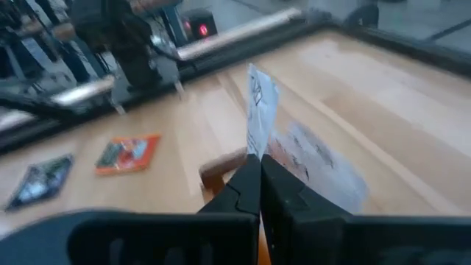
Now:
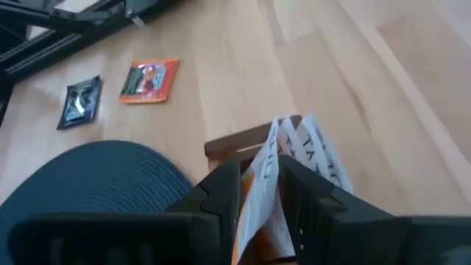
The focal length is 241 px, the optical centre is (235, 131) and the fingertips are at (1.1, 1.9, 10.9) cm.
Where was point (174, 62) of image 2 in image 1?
[155, 137]
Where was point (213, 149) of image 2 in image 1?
[208, 171]
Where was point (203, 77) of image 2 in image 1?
[184, 146]
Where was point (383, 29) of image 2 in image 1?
[326, 101]
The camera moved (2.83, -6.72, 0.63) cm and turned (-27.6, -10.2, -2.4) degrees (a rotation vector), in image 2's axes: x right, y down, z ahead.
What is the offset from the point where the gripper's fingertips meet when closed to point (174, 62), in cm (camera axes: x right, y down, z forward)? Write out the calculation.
Match in image 1: (155, 137)
Lens distortion: small
Without the rotation = (155, 137) rotated by (27.6, 10.2, 2.4) degrees = (197, 12)
Disparity in y = 12 − 62 = -50 px
Pixels from centre = 12 − 131 = -119 px
Depth = (focal length × move down − pixels from centre × move ahead) ÷ disparity = (241 × (-6.72) − (-119) × 0.63) ÷ (-50) = (-1619.52 − (-74.97)) ÷ (-50) = -1544.55 ÷ (-50) = 30.9 cm
Right of the camera = (x − centre x) × depth ÷ focal length = (174 − 235) × 30.9 ÷ 241 = -7.8 cm
Down from the camera = (y − centre y) × depth ÷ focal length = (62 − 131) × 30.9 ÷ 241 = -8.8 cm
Offset = (right, down, depth) − fingertips = (-7.8, -8.8, 30.9) − (1.1, 1.9, 10.9) = (-8.9, -10.7, 20.0) cm
Is that point where the fingertips would close? no
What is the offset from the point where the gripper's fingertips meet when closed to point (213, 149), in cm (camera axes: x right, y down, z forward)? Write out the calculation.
Match in image 1: (208, 171)
Lens distortion: small
Without the rotation = (208, 171) rotated by (27.6, 10.2, 2.4) degrees = (253, 51)
Disparity in y = 51 − 149 = -98 px
Pixels from centre = 51 − 131 = -80 px
Depth = (focal length × move down − pixels from centre × move ahead) ÷ disparity = (241 × (-6.72) − (-80) × 0.63) ÷ (-98) = (-1619.52 − (-50.4)) ÷ (-98) = -1569.12 ÷ (-98) = 16.0 cm
Right of the camera = (x − centre x) × depth ÷ focal length = (213 − 235) × 16.0 ÷ 241 = -1.5 cm
Down from the camera = (y − centre y) × depth ÷ focal length = (149 − 131) × 16.0 ÷ 241 = 1.2 cm
Offset = (right, down, depth) − fingertips = (-1.5, 1.2, 16.0) − (1.1, 1.9, 10.9) = (-2.6, -0.7, 5.1) cm
Is that point where the fingertips would close? no
